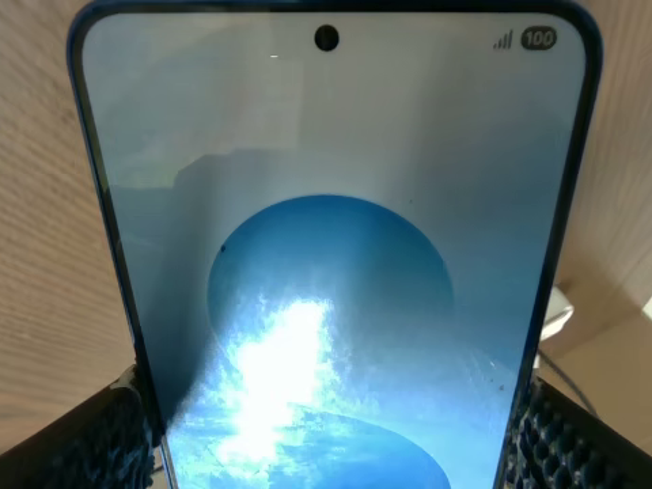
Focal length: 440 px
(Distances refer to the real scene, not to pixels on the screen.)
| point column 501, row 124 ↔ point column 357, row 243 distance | 3 cm |
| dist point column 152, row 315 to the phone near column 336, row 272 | 4 cm |
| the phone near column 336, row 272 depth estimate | 8 cm |
